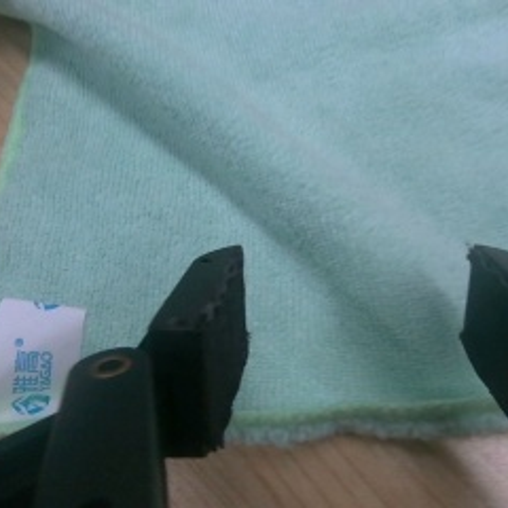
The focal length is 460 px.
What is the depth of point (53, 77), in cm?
18.9
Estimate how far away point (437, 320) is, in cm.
13.5
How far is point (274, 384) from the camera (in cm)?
13.2
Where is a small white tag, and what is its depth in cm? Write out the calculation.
Position in the image: (34, 333)
Opposite edges: (19, 420), (34, 304)
Span in the image = √((34 - 19)² + (420 - 304)²) = 117 px
True span ≈ 3.5 cm
Distance = focal length × true span / span in the image = 460 × 3.5 / 117 = 13.8 cm
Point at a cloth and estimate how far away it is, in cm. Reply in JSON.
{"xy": [352, 136], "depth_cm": 16.5}
